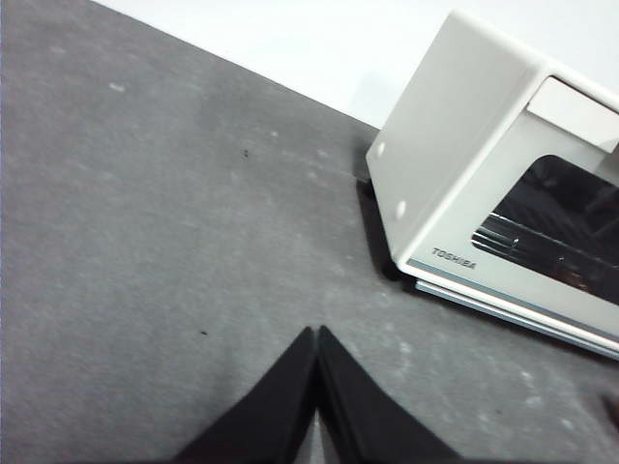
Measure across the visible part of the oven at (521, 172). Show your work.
True span ≈ 20.0 cm
Edges: (474, 308), (559, 68)
Apparent span = sqrt((559 - 474)^2 + (308 - 68)^2) = 255 px
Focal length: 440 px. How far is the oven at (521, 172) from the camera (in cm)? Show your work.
Distance from the camera = focal length * true span / apparent span = 440 * 20.0 / 255 = 34.5 cm
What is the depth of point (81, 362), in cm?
21.4
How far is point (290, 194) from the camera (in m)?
0.43
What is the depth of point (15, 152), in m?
0.31
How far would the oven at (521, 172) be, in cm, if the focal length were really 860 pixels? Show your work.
Distance from the camera = focal length * true span / apparent span = 860 * 20.0 / 255 = 67.5 cm
